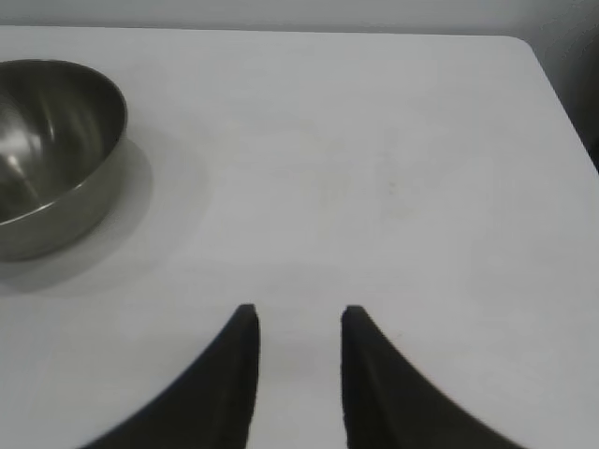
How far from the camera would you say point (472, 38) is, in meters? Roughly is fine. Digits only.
0.57
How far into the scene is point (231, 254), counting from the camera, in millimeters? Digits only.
376
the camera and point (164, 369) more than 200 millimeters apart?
Yes
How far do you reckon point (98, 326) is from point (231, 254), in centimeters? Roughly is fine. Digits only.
11
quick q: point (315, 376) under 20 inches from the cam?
Yes
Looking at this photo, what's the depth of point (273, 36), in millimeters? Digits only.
578
